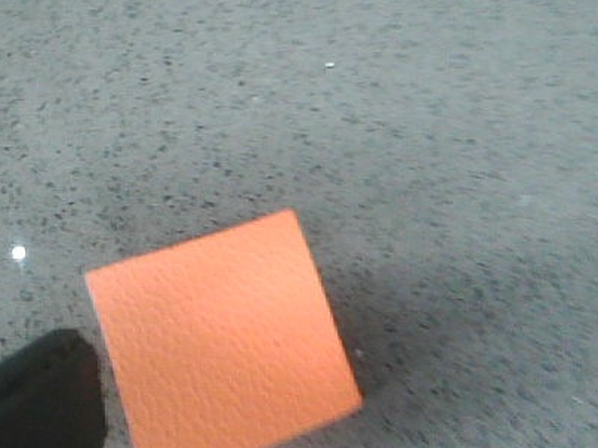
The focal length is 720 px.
What's the 3D distance the point at (x=92, y=34) to the point at (x=502, y=324) (inches)?
About 7.6 inches apart.
What is the depth value of the point at (x=410, y=172) (inches)?
11.3 inches from the camera.
In this picture, how far from the camera is the point at (x=427, y=402) (inches)?
I'd estimate 10.2 inches.
Where along the depth axis is the point at (x=92, y=34), counting from the camera (inches)?
Maybe 11.4 inches.
I need the actual distance from the point at (x=410, y=172) to the point at (x=427, y=402), not the on-screen one. Answer in inches.
Somewhere around 3.5 inches.
Estimate the real-world distance between the point at (x=130, y=237) and the point at (x=376, y=203). Answer in inches.
That's roughly 3.6 inches.
Camera-to-point at (x=159, y=116) range (inches)?
It's roughly 11.1 inches from the lens.
